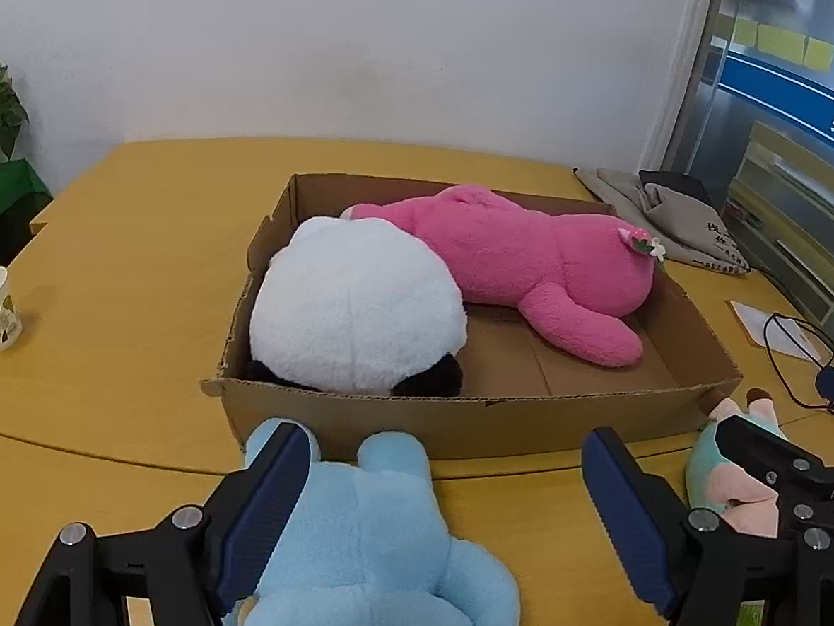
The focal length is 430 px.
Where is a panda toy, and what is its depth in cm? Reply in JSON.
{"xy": [357, 306], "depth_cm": 26.7}
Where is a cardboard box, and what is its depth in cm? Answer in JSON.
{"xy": [471, 423], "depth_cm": 28.2}
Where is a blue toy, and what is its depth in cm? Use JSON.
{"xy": [365, 586], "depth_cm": 15.8}
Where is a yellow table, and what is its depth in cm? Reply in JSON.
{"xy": [110, 260], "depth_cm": 42.8}
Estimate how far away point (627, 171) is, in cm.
104.3
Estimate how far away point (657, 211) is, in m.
0.707
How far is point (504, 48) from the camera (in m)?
0.807
